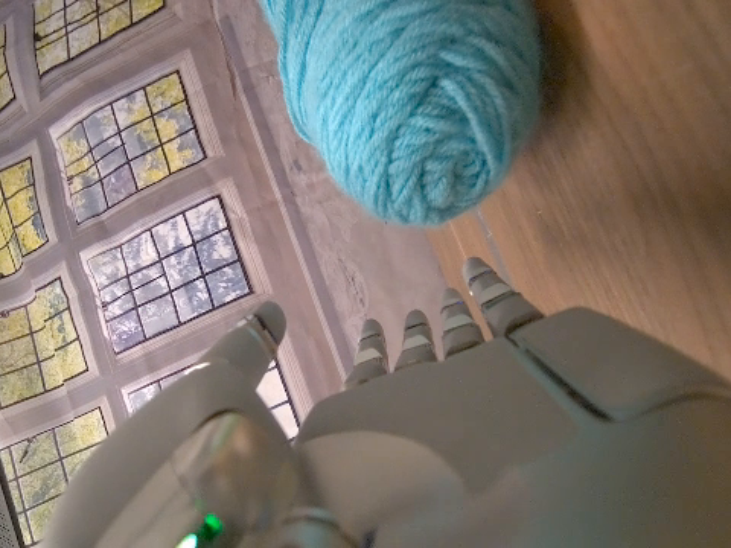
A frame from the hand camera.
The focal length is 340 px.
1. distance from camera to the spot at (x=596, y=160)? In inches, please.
5.9
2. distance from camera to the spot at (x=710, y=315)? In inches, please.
5.0
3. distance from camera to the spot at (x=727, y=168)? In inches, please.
4.0
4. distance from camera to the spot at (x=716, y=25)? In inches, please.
3.6
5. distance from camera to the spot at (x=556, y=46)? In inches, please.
5.7
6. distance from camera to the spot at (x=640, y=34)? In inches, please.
4.4
